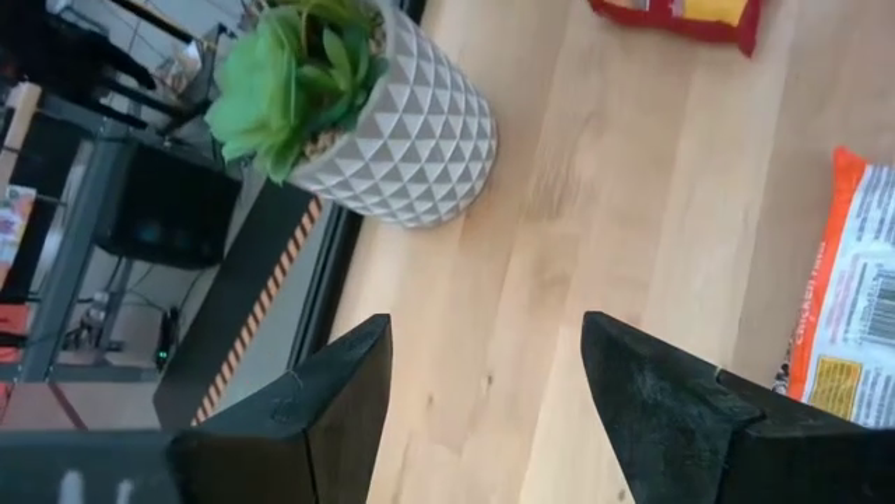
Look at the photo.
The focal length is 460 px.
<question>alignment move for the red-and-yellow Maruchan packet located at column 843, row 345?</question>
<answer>Right by 5.9 in; down by 1.6 in.</answer>
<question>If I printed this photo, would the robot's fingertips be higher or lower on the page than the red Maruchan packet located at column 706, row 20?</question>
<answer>Lower.</answer>
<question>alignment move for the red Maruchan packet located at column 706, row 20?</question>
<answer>Right by 5.1 in; up by 3.7 in.</answer>
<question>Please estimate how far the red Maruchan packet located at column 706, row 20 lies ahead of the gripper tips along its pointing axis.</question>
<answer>Approximately 7.1 in.</answer>
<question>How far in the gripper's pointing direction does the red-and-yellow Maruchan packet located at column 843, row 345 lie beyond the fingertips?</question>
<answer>Approximately 2.5 in.</answer>
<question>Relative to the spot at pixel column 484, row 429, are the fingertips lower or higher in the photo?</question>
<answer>Higher.</answer>
